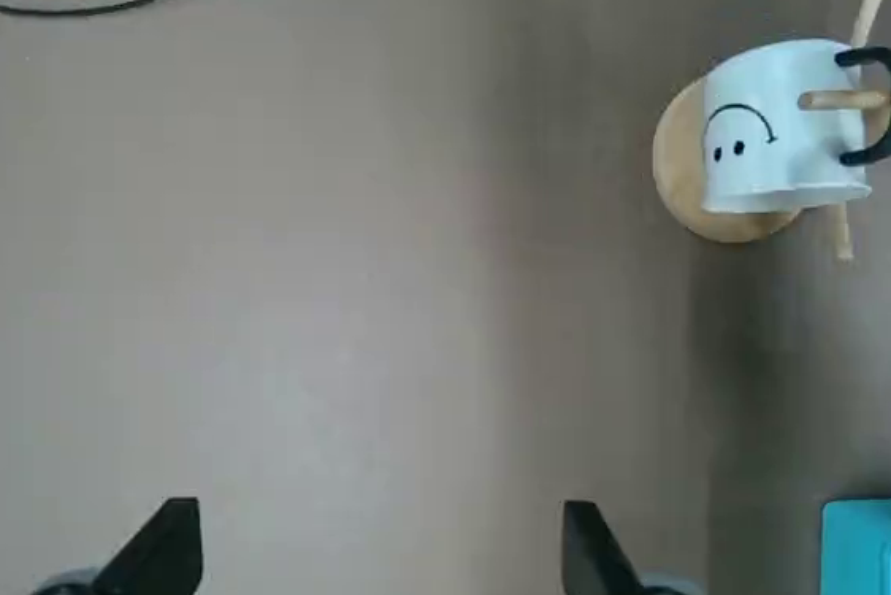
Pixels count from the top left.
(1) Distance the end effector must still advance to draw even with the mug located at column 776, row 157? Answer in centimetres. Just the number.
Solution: 21.9
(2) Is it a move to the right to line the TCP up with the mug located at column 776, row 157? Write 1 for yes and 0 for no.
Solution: 1
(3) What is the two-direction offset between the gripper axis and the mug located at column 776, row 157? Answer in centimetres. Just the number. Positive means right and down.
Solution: 21.3, -11.2
